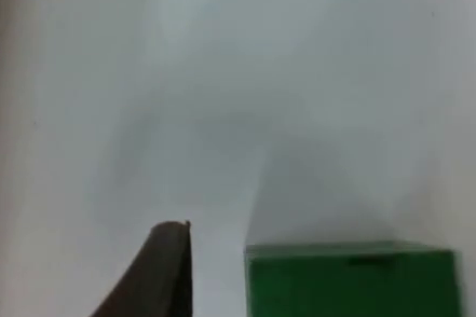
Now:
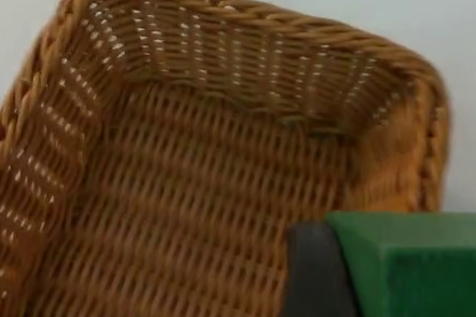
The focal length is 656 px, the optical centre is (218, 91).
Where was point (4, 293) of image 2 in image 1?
out of view
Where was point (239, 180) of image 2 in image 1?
out of view
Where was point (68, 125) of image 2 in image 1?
out of view
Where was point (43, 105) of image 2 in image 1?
out of view
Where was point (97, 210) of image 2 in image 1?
out of view
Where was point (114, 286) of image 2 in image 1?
out of view
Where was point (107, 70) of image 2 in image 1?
out of view
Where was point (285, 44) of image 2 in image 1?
out of view
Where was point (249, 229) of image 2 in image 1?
out of view
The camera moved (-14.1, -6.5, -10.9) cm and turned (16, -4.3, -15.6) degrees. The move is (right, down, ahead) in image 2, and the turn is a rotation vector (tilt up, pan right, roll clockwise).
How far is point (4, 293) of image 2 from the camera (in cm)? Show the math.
Same point in image 1: out of view, so can't triangulate
Depth ≈ 29.9 cm
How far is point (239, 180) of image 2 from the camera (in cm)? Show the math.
Same point in image 1: out of view, so can't triangulate
Depth ≈ 33.9 cm
